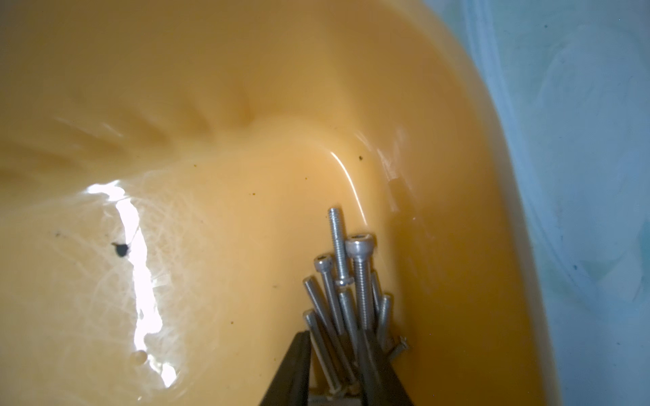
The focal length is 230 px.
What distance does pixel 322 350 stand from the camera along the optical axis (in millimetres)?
104

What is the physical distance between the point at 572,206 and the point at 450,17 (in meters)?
0.135

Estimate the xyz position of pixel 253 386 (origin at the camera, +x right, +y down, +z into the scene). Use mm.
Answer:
(-34, 75, 103)

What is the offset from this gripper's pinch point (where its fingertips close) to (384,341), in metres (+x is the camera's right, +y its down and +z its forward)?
(0.027, 0.008, 0.014)

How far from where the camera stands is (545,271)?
0.471ft

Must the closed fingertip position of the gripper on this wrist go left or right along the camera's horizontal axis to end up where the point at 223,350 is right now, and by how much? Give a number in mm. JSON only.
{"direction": "left", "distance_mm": 46}

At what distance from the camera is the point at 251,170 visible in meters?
0.101

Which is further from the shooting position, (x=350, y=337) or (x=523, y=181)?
(x=523, y=181)

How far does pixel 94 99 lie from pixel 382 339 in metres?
0.140

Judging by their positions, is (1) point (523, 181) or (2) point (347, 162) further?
(1) point (523, 181)

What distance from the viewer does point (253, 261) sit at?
0.102 metres

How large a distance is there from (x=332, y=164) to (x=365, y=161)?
16 millimetres

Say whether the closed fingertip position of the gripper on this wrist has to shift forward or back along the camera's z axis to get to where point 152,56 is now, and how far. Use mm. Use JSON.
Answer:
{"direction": "back", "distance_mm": 28}

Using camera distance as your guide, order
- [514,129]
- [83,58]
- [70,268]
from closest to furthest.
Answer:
[83,58]
[70,268]
[514,129]

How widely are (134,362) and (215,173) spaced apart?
0.080m

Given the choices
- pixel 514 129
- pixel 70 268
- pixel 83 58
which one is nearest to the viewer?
pixel 83 58

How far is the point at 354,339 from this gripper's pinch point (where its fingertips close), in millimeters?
17

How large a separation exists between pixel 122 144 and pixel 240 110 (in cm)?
4.5

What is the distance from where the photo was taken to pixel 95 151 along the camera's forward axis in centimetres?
8.4

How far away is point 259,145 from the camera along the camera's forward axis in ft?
0.332

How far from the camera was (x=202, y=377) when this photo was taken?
9.9 centimetres

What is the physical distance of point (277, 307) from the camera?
0.105m

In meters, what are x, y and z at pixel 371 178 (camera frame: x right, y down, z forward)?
(0.021, -0.013, 0.107)

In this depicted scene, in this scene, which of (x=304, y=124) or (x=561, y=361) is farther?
(x=561, y=361)

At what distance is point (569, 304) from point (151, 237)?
24.2 centimetres

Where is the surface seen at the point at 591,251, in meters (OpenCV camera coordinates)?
(0.177, 0.026, 0.152)

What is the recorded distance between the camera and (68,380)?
8.8 cm
